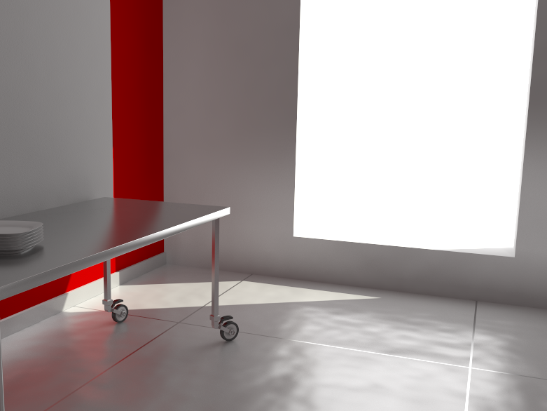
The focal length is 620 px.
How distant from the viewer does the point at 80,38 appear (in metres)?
3.02

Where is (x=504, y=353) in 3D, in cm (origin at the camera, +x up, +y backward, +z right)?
(-72, -305, 113)

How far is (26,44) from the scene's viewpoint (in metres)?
2.68

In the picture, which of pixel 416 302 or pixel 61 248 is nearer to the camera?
pixel 61 248

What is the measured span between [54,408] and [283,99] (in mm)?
2489

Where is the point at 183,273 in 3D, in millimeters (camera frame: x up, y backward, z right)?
(-477, -4362, -633)

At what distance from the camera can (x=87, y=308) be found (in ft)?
11.6

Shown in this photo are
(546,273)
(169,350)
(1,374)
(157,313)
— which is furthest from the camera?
(546,273)

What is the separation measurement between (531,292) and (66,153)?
9.16 ft

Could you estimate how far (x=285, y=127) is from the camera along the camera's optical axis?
416cm

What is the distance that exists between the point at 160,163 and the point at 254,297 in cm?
127

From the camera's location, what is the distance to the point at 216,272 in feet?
9.83

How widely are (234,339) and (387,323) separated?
0.88 m

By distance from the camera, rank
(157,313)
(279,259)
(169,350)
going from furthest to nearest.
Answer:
(279,259) > (157,313) > (169,350)

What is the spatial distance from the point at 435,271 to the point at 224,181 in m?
1.54

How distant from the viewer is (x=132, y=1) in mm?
3960

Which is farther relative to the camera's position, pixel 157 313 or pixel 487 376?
pixel 157 313

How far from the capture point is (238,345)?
3.05m

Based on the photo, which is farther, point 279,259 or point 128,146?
point 279,259

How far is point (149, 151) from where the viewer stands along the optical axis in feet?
14.1

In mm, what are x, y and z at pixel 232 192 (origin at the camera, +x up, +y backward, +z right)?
(91, -4348, -290)

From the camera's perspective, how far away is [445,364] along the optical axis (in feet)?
9.51

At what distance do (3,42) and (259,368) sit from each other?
1772mm
